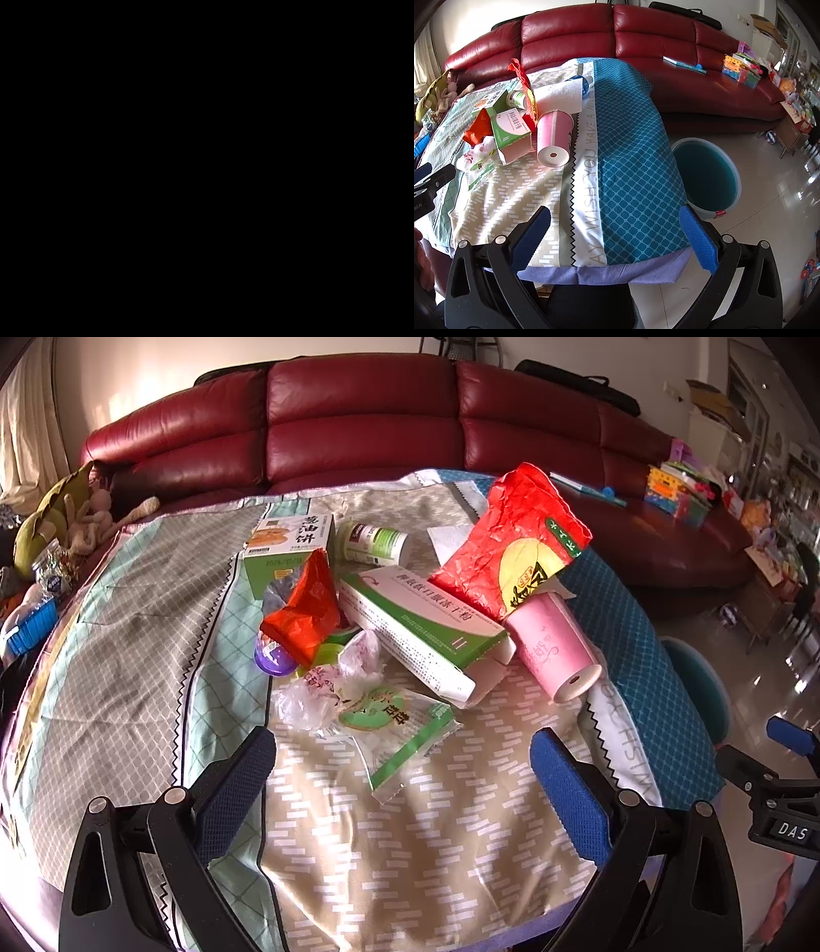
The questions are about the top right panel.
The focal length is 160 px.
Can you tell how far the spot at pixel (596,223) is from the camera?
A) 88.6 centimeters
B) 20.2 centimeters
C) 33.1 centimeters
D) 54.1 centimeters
B
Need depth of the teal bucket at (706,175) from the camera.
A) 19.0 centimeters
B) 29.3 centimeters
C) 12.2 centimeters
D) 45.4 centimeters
D
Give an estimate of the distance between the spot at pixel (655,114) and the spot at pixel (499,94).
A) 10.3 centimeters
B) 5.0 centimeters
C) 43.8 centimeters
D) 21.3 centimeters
C
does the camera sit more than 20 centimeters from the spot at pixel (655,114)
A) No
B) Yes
B
